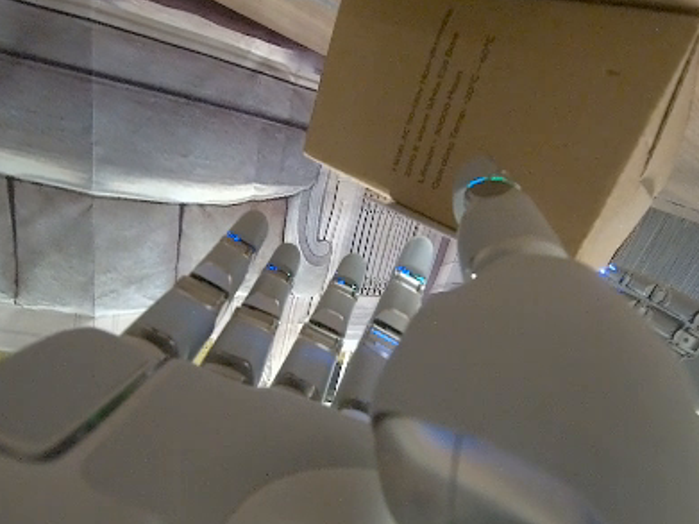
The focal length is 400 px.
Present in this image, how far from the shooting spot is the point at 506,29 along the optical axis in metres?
0.16

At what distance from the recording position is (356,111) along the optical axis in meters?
0.21

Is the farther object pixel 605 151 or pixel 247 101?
pixel 247 101

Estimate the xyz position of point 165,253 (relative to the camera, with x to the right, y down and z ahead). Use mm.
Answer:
(-256, -9, 559)

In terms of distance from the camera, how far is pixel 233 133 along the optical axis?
21.95 inches

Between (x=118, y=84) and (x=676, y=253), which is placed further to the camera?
(x=676, y=253)

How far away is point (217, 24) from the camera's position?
0.51 m

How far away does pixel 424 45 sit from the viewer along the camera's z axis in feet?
0.61

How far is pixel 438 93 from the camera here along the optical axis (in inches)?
7.10

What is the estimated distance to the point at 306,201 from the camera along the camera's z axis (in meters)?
0.66

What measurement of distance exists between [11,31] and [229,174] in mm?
252

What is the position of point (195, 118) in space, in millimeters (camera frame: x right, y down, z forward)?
(-196, -166, 526)

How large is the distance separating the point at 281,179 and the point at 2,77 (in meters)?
0.33

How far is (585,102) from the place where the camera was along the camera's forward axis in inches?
5.66

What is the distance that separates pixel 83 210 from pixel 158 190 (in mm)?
88

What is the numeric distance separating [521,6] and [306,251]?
0.57 metres

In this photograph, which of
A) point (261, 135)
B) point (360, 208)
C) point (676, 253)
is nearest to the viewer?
point (261, 135)

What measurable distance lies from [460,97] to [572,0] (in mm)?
47

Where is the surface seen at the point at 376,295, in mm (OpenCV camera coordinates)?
(54, 66, 798)

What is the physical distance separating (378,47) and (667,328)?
385 millimetres

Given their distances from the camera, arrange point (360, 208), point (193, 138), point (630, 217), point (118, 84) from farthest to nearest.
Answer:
point (360, 208) > point (193, 138) > point (118, 84) > point (630, 217)

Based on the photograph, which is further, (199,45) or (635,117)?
(199,45)

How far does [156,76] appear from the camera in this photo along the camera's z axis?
0.49 m
